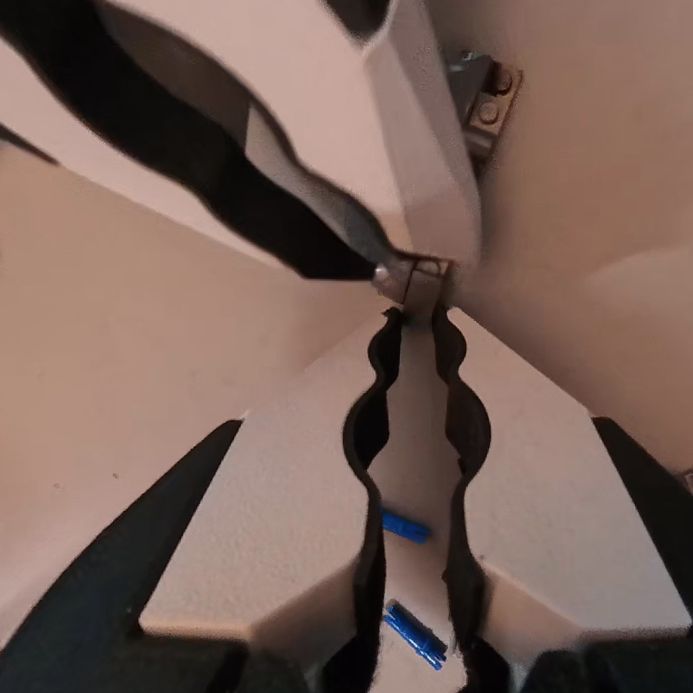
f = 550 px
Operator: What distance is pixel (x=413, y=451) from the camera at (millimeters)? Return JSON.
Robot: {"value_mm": 161}
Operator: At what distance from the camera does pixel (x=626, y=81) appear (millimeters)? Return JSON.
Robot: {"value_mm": 128}
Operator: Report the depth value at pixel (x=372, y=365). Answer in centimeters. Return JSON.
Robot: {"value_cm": 10.9}
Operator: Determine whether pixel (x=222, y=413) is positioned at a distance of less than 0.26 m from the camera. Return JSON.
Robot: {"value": true}
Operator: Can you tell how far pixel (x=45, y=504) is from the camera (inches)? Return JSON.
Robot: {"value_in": 8.0}
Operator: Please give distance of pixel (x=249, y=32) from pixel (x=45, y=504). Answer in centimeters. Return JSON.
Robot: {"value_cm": 18.7}
